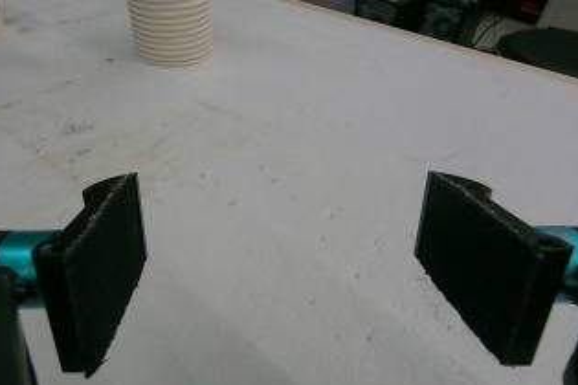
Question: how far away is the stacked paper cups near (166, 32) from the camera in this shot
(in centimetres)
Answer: 33.7 cm

